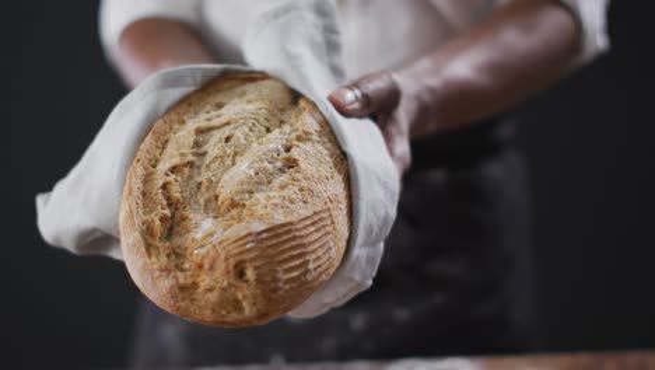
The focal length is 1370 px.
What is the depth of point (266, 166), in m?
1.264
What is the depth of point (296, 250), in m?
1.208
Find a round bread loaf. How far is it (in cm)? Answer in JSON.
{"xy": [235, 202], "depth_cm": 123.0}
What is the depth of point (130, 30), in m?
1.817
